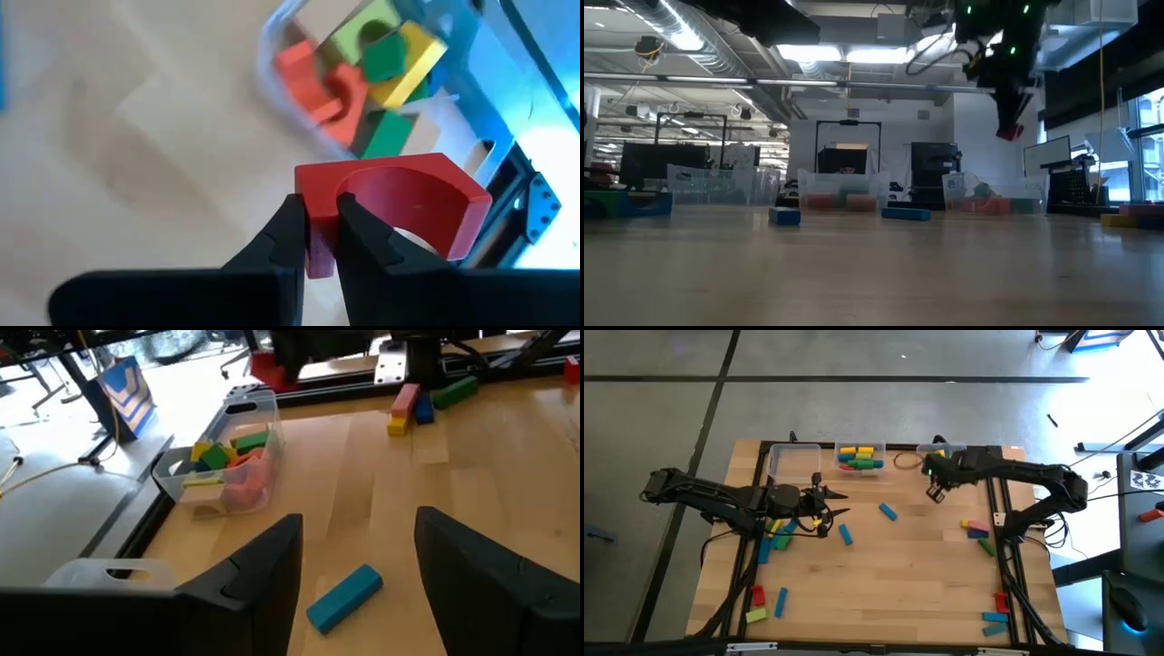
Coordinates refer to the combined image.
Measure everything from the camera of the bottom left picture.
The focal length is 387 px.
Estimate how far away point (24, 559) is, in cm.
197.1
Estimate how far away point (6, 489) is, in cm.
264.5
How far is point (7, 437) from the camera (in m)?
3.428
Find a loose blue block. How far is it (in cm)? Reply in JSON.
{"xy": [344, 597], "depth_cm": 35.7}
